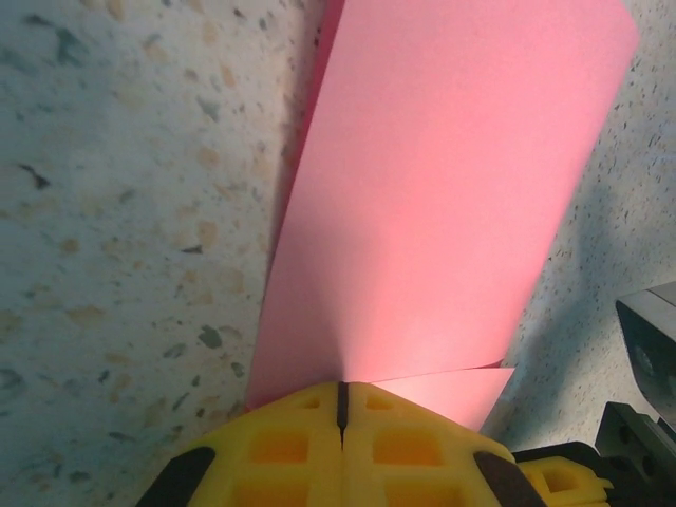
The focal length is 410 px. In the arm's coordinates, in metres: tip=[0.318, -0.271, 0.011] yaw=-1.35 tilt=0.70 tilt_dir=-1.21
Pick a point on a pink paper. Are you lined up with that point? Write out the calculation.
Pink paper: at (461, 111)
Spot straight below the gripper: (336, 398)
Error right in the image ≈ 0.033 m
Error up in the image ≈ 0.062 m
Image right, in the arm's axes = (cos(yaw), sin(yaw)) = (cos(-1.35), sin(-1.35)) = (0.219, -0.976)
Image up, in the arm's axes = (-sin(yaw), cos(yaw)) = (0.976, 0.219)
Move = error right * image right + error up * image up = 0.033 * (0.219, -0.976) + 0.062 * (0.976, 0.219) = (0.068, -0.019) m
Target = tip + move = (0.318, -0.271) + (0.068, -0.019) = (0.386, -0.290) m
Length of the move = sqrt(0.068^2 + (-0.019)^2) = 0.071 m
Lined up (within 0.02 m)? 0.071 >= 0.02, so no
